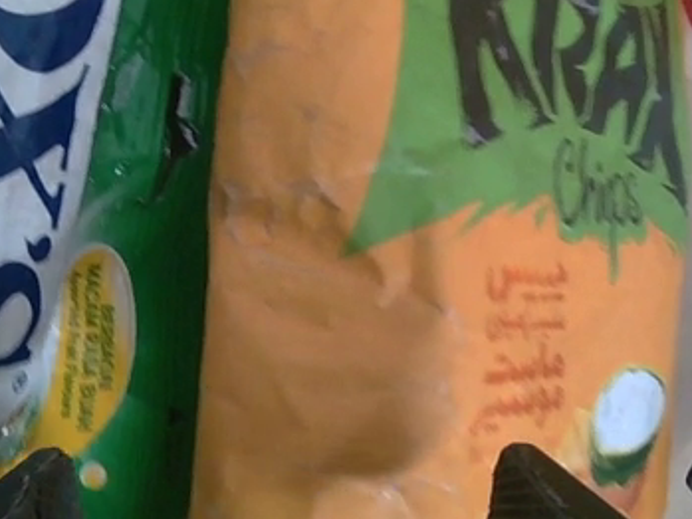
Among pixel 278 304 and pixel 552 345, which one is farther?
pixel 552 345

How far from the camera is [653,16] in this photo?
17.0 cm

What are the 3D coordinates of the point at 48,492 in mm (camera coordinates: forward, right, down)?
(86, -34, 26)

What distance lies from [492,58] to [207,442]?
0.070 meters

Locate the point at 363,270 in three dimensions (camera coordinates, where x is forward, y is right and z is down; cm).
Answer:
(10.1, 0.2, 0.1)

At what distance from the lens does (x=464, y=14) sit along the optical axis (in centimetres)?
11.3

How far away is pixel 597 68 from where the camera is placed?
0.485 ft

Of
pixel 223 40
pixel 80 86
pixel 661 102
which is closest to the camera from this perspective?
pixel 80 86

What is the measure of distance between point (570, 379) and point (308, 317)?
0.190 feet

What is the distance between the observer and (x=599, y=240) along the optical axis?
0.474ft

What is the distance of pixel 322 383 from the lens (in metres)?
0.098

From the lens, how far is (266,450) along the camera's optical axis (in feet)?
0.318

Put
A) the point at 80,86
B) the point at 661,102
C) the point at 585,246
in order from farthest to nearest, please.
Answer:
the point at 661,102 > the point at 585,246 > the point at 80,86

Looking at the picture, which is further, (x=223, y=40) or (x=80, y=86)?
(x=223, y=40)

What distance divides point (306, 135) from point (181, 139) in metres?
0.021

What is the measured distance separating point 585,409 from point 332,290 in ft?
0.215

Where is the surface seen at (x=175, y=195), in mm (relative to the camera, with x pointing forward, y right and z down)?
(109, -25, -9)

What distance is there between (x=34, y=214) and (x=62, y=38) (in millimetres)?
21

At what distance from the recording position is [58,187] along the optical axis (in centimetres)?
9.0

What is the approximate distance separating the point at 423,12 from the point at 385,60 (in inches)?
0.41

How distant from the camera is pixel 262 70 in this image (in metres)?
0.097

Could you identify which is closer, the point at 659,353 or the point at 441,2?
the point at 441,2

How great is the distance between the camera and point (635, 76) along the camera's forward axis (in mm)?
160
